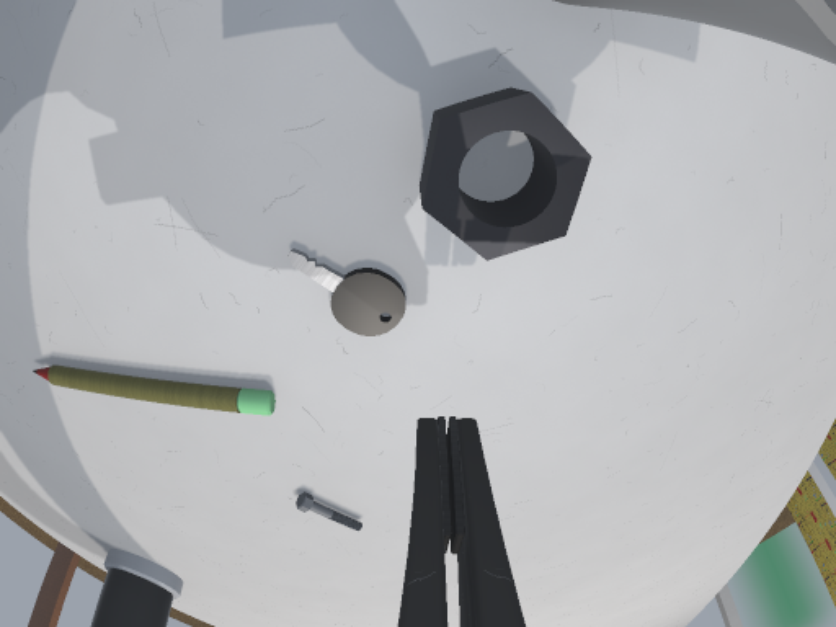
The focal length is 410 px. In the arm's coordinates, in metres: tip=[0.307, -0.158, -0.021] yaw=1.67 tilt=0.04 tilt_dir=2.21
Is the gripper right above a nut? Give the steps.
Nut: pixel (524, 208)
Going straight down, the gripper lands at: (435, 336)
Gap right in the picture: about 0.020 m
Gap up in the picture: about 0.053 m
Picture right, in the arm's axes = (cos(yaw), sin(yaw)) = (cos(1.67), sin(1.67)) = (-0.099, 0.995)
Picture up, in the arm's axes = (-sin(yaw), cos(yaw)) = (-0.995, -0.099)
Move = gap right * picture right + gap up * picture up = 0.020 * (-0.099, 0.995) + 0.053 * (-0.995, -0.099) = (-0.055, 0.015) m
Goal = tip + move = (0.307, -0.158) + (-0.055, 0.015) = (0.252, -0.143) m
Length of the move = sqrt((-0.055)^2 + 0.015^2) = 0.057 m
Lined up (within 0.02 m)? 0.057 >= 0.02, so no
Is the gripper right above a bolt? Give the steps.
Bolt: pixel (309, 502)
Going straight down, the gripper lands at: (435, 336)
Gap right in the picture: about -0.061 m
Gap up in the picture: about -0.106 m
Picture right, in the arm's axes = (cos(yaw), sin(yaw)) = (cos(1.67), sin(1.67)) = (-0.099, 0.995)
Picture up, in the arm's axes = (-sin(yaw), cos(yaw)) = (-0.995, -0.099)
Move = gap right * picture right + gap up * picture up = -0.061 * (-0.099, 0.995) + (-0.106) * (-0.995, -0.099) = (0.112, -0.050) m
Goal = tip + move = (0.307, -0.158) + (0.112, -0.050) = (0.419, -0.208) m
Length of the move = sqrt(0.112^2 + (-0.050)^2) = 0.123 m
Lined up (within 0.02 m)? 0.123 >= 0.02, so no
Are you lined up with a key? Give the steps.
Key: pixel (358, 296)
Going straight down, the gripper lands at: (435, 336)
Gap right in the picture: about -0.026 m
Gap up in the picture: about 0.019 m
Picture right, in the arm's axes = (cos(yaw), sin(yaw)) = (cos(1.67), sin(1.67)) = (-0.099, 0.995)
Picture up, in the arm's axes = (-sin(yaw), cos(yaw)) = (-0.995, -0.099)
Move = gap right * picture right + gap up * picture up = -0.026 * (-0.099, 0.995) + 0.019 * (-0.995, -0.099) = (-0.016, -0.028) m
Goal = tip + move = (0.307, -0.158) + (-0.016, -0.028) = (0.291, -0.186) m
Length of the move = sqrt((-0.016)^2 + (-0.028)^2) = 0.032 m
Lined up (within 0.02 m)? 0.032 >= 0.02, so no
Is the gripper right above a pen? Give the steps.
Pen: pixel (164, 391)
Going straight down, the gripper lands at: (435, 336)
Gap right in the picture: about -0.111 m
Gap up in the picture: about -0.024 m
Picture right, in the arm's axes = (cos(yaw), sin(yaw)) = (cos(1.67), sin(1.67)) = (-0.099, 0.995)
Picture up, in the arm's axes = (-sin(yaw), cos(yaw)) = (-0.995, -0.099)
Move = gap right * picture right + gap up * picture up = -0.111 * (-0.099, 0.995) + (-0.024) * (-0.995, -0.099) = (0.035, -0.108) m
Goal = tip + move = (0.307, -0.158) + (0.035, -0.108) = (0.342, -0.266) m
Length of the move = sqrt(0.035^2 + (-0.108)^2) = 0.114 m
Lined up (within 0.02 m)? 0.114 >= 0.02, so no
